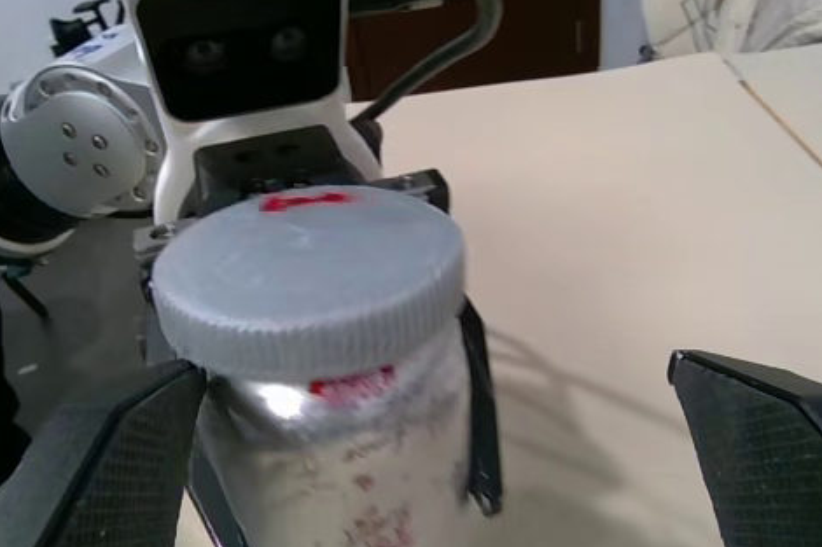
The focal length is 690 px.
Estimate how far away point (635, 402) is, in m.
0.291
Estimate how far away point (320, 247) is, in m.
0.102
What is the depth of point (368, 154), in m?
0.180
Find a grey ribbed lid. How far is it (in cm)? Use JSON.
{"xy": [319, 282], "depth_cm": 9.3}
